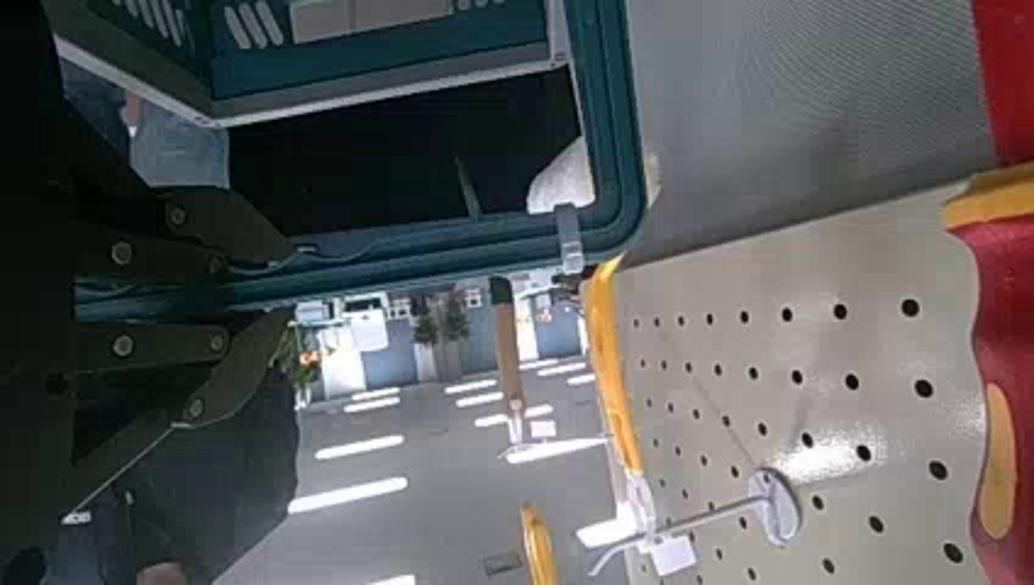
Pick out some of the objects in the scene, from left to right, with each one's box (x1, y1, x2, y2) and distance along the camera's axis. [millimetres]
yellow plastic object: [585, 258, 644, 475]; 240 mm
white pegboard hook: [588, 468, 800, 578]; 263 mm
beige pegboard panel: [617, 185, 985, 585]; 219 mm
white object: [649, 536, 697, 578]; 243 mm
yellow plastic object: [944, 163, 1034, 229]; 81 mm

